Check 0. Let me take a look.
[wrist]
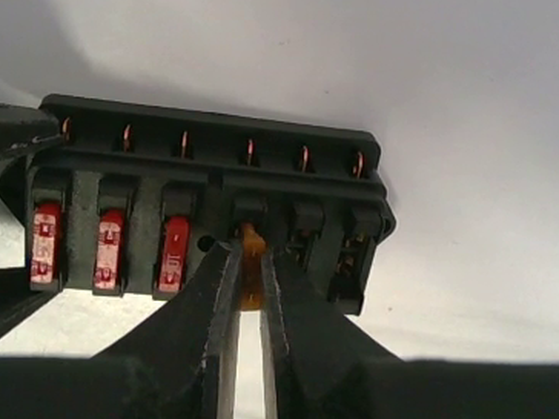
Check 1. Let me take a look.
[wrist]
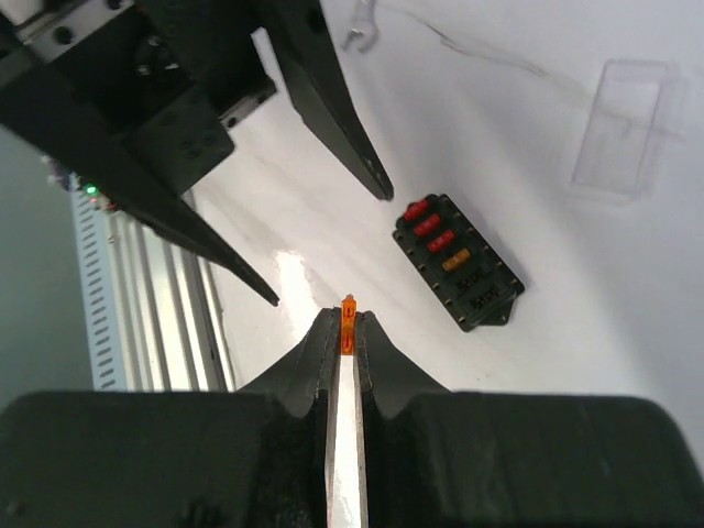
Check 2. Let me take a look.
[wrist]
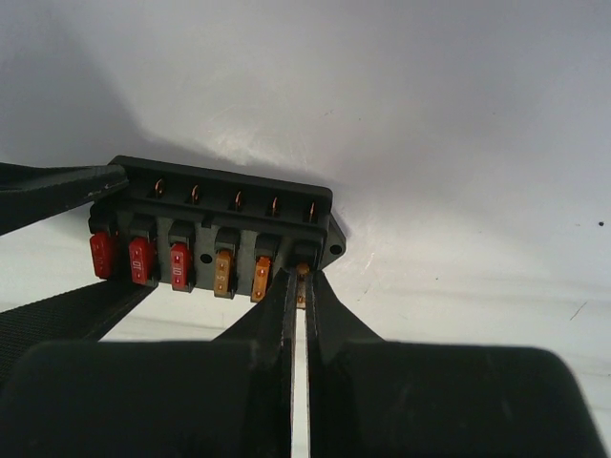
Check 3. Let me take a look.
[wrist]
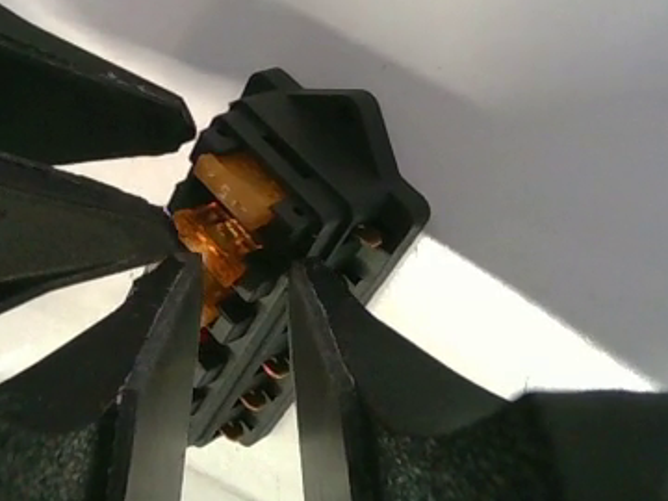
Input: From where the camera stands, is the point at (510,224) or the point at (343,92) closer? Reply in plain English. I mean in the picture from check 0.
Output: The point at (343,92) is the nearer one.
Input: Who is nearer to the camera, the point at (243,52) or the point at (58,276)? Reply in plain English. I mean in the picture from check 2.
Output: The nearer one is the point at (243,52).
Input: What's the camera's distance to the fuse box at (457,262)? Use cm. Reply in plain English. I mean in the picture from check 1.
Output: The depth is 28.8 centimeters.
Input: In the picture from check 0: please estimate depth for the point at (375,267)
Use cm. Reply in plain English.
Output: Around 19.8 centimeters.
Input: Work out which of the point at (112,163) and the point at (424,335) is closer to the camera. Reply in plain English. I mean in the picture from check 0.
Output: Looks like the point at (112,163).
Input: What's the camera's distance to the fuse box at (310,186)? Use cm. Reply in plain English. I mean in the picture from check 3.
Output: 14.2 centimeters from the camera.
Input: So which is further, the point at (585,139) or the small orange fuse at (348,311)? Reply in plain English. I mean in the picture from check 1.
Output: The more distant is the point at (585,139).
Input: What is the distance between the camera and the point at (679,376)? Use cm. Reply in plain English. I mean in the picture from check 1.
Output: The point at (679,376) sits about 25.9 centimeters away.
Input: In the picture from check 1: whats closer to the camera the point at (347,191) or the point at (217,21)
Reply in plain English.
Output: That would be the point at (217,21).
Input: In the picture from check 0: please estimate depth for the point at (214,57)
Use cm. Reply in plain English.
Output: Roughly 16.0 centimeters.
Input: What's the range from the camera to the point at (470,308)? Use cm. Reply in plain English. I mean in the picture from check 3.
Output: About 15.9 centimeters.
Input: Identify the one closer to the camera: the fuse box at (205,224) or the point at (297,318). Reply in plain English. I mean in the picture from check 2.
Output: Should be the point at (297,318).
